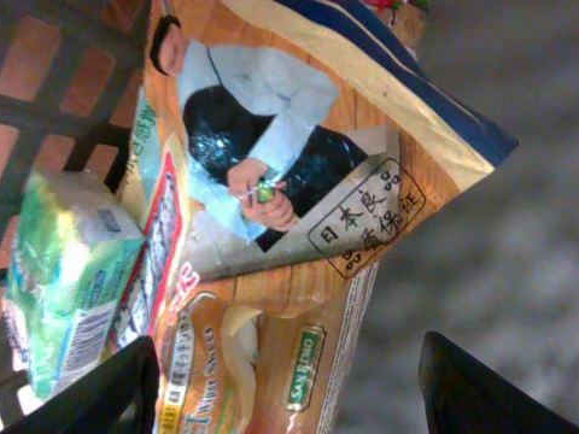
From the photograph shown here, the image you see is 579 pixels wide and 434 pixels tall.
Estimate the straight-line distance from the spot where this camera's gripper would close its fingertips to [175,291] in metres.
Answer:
0.032

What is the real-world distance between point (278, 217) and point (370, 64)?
43 millimetres

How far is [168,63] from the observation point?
0.111 metres

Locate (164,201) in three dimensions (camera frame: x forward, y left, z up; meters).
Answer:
(0.131, 0.042, 0.005)

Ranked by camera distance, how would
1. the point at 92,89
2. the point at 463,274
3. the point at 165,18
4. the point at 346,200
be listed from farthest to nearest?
1. the point at 463,274
2. the point at 92,89
3. the point at 165,18
4. the point at 346,200

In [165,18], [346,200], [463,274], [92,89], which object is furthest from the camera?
[463,274]

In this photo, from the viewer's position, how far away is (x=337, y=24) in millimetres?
97

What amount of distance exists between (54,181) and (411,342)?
0.168 metres

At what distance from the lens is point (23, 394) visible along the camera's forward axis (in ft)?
0.623

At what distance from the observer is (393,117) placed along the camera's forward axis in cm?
9.1

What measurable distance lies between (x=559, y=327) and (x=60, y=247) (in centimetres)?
19.9

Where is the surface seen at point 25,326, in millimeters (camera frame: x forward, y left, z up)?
(146, 99, -41)

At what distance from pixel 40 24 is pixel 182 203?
0.259ft

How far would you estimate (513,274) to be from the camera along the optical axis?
170 millimetres

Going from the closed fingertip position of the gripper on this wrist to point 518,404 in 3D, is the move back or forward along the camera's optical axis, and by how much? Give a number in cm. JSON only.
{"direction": "back", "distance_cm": 3.5}

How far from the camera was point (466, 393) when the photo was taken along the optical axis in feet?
0.220

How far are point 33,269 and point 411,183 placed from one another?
0.133 m

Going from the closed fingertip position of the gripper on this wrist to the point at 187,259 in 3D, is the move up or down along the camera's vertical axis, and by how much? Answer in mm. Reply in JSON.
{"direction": "up", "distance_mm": 24}

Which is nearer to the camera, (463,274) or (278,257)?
(278,257)

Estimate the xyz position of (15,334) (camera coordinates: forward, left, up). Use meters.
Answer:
(0.156, 0.110, -0.047)

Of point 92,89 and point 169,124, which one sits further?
point 92,89

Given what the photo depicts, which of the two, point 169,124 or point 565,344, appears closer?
point 169,124

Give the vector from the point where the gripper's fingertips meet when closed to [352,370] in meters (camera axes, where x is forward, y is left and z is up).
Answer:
(0.099, -0.032, -0.043)

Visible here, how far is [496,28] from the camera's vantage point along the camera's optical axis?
0.169 m

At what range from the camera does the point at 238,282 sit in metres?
0.088

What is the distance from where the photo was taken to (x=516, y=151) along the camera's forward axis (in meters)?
0.168
